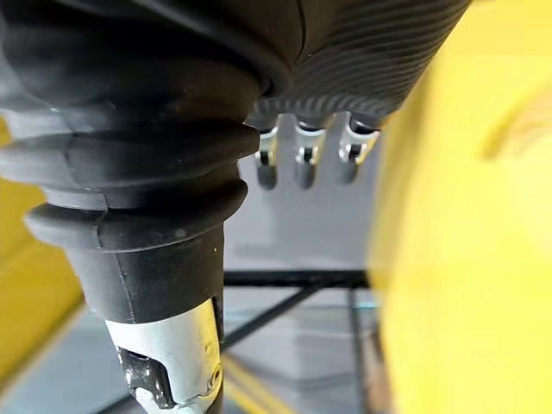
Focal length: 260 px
Query: Which one is closer to the lens, pixel x=390, y=111 or pixel x=57, y=208, in this image? Tell me briefly.
Result: Checking pixel x=390, y=111 against pixel x=57, y=208, the one with less depth is pixel x=57, y=208.
Query: Depth comparison between pixel x=328, y=32 and pixel x=525, y=399: which is farther? Tell me briefly.
Result: Of pixel x=328, y=32 and pixel x=525, y=399, the one sitting further away is pixel x=525, y=399.
Query: Give the depth of pixel x=144, y=259 relative to the camera. Tell me briefly.
Result: Pixel x=144, y=259 is at a depth of 6.6 cm.
